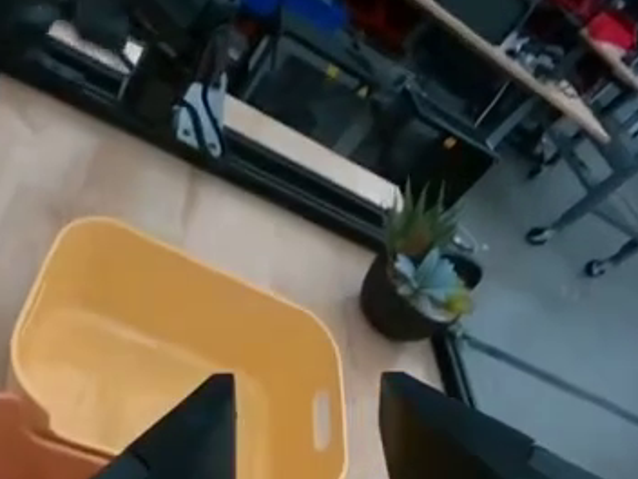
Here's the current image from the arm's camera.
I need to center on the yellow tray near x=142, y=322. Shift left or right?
Left.
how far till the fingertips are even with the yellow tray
0.283 metres.
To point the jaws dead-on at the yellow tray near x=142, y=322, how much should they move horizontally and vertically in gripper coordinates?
0.085 metres left, 0.108 metres down.
